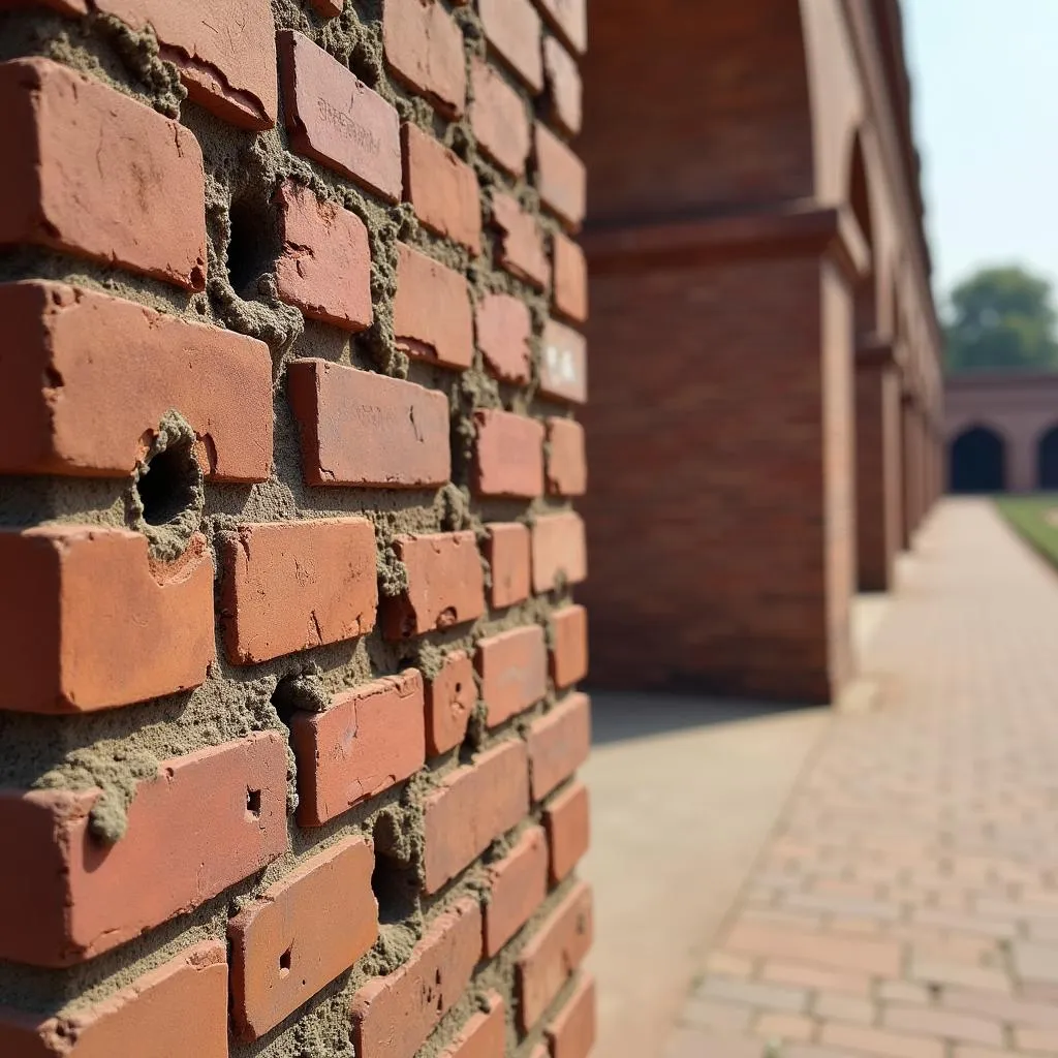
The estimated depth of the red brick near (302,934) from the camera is 129 cm.
